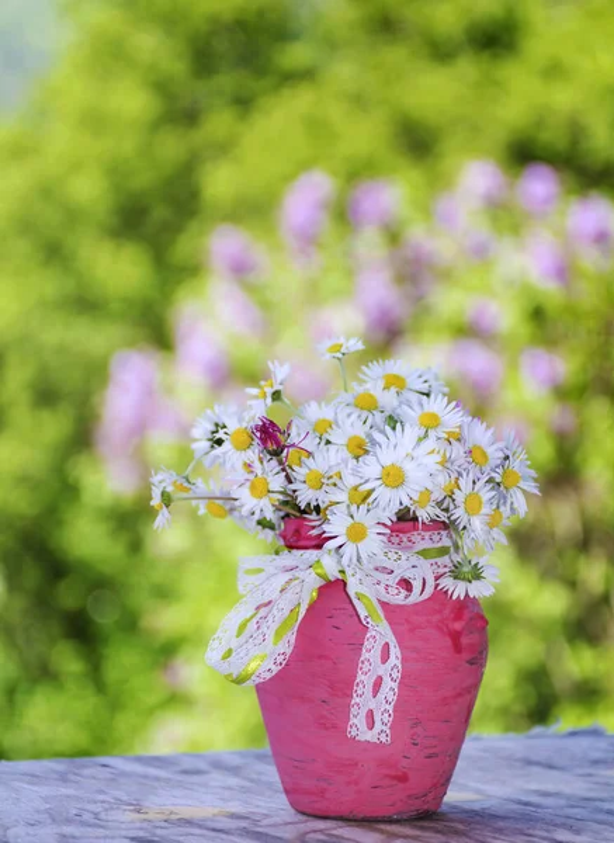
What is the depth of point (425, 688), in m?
1.125
